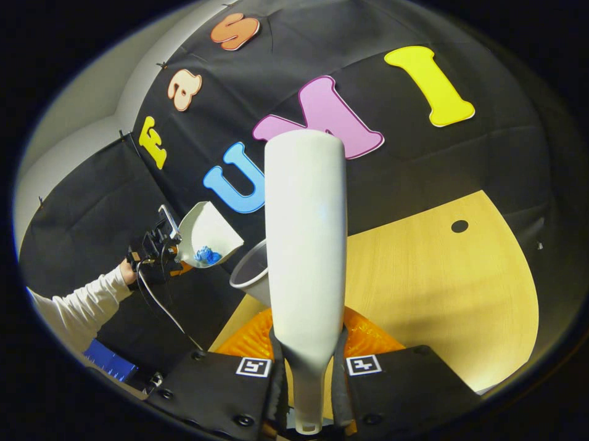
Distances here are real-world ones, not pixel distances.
Prompt: How far does pixel (443, 146) sit from pixel (387, 340)?
Response: approximately 58.0 cm

Prompt: I want to know how far pixel (412, 306) is from the camera.
Response: approximately 34.1 cm

Prompt: Guess how far pixel (435, 315) is from the lens.
Response: approximately 28.4 cm

Prompt: What's the distance between pixel (361, 206) and pixel (436, 332)?
Response: approximately 46.7 cm

Prompt: Estimate how far from the lens pixel (271, 238) is.
Response: approximately 8.9 cm

